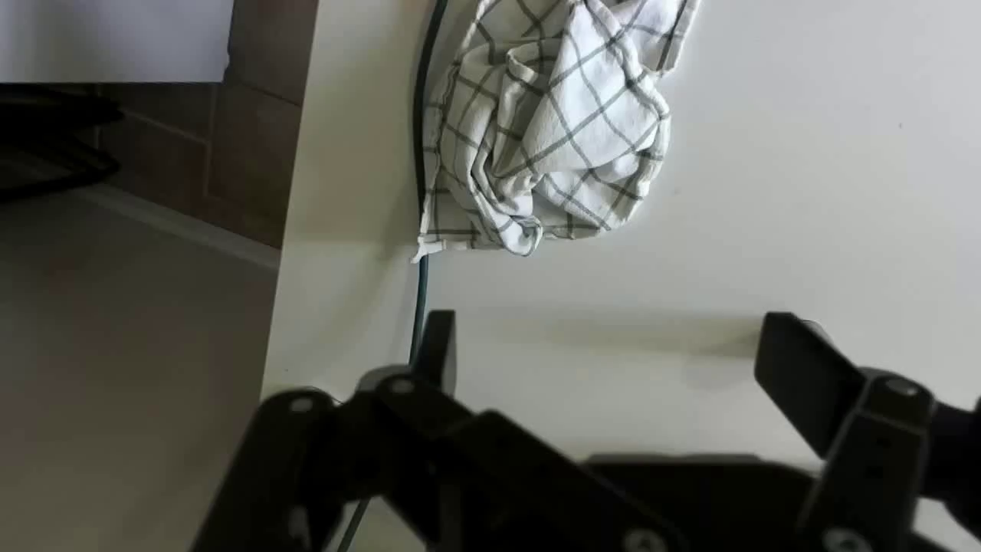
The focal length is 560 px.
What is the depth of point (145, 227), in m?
1.454
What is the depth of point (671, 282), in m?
0.506
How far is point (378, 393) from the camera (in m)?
0.114
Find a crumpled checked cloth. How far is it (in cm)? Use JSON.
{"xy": [559, 129], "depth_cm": 41.3}
